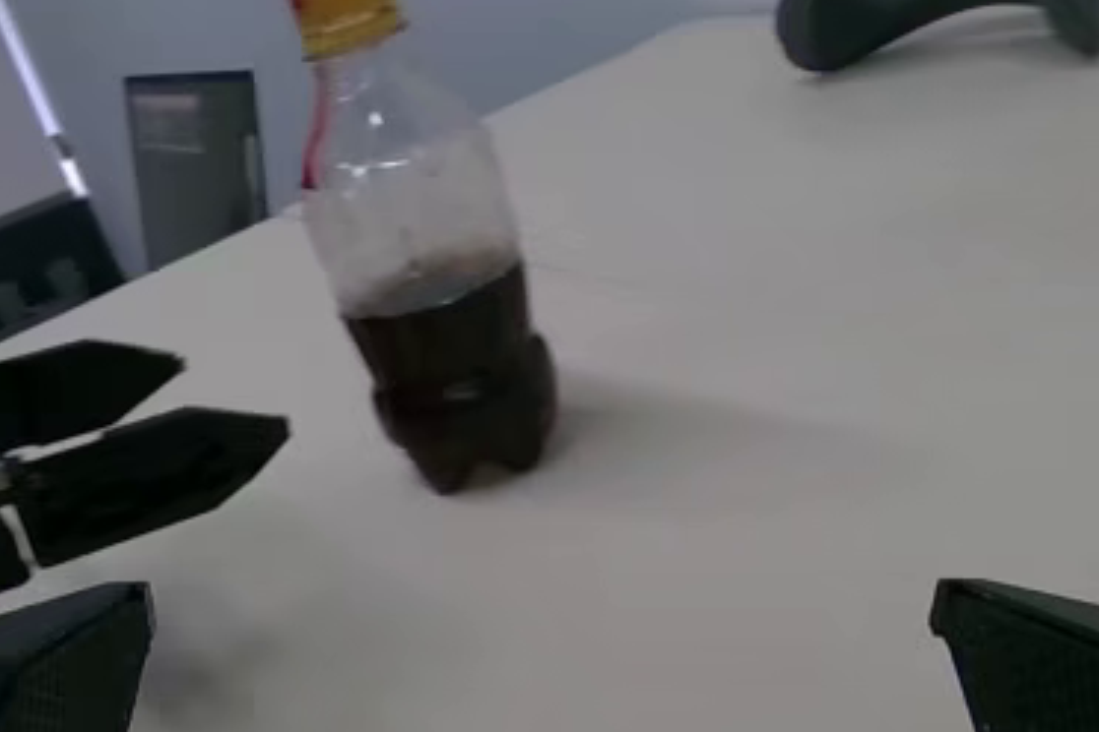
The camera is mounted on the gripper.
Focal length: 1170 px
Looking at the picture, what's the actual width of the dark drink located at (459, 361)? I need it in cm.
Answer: Edge to edge, the dark drink located at (459, 361) spans 6.0 cm.
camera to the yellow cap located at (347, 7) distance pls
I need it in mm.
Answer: From where the picture was taken, the yellow cap located at (347, 7) is about 336 mm away.
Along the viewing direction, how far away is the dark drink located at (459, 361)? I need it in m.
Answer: The dark drink located at (459, 361) has a depth from the camera of 0.366 m.
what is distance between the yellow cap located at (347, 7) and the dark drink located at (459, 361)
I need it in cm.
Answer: In the real scene, the yellow cap located at (347, 7) and the dark drink located at (459, 361) are separated by 10.9 cm, point to point.
